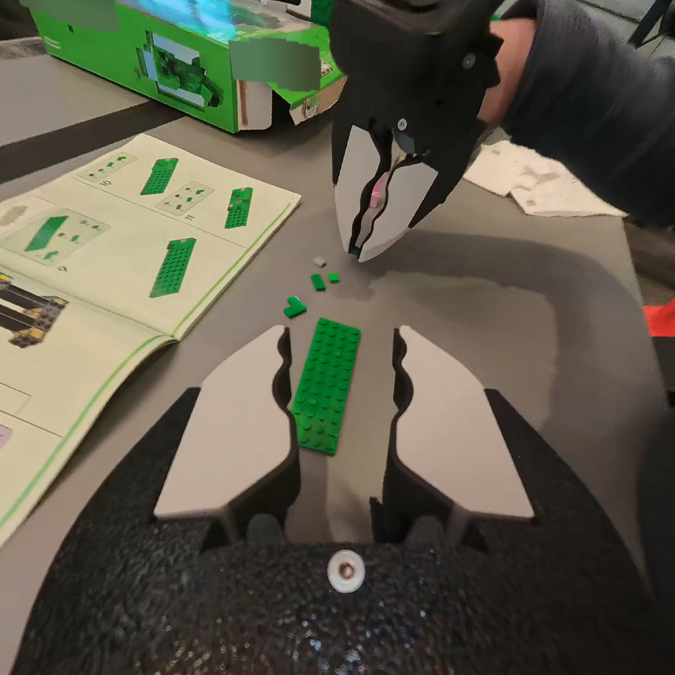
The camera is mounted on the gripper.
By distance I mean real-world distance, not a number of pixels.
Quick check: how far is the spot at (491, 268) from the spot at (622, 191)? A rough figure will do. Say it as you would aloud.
Eleven centimetres.
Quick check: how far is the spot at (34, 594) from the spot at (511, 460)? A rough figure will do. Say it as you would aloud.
Nineteen centimetres.
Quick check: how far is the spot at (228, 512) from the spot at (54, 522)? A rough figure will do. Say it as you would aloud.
Fourteen centimetres.
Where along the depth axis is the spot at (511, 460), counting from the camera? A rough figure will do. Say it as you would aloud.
Seven centimetres.
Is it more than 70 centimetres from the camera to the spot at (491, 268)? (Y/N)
N.
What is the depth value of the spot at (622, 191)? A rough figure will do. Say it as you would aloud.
Twenty-six centimetres.
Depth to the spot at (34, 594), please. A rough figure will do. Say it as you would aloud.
Thirteen centimetres.
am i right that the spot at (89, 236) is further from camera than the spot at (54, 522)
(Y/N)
Y.
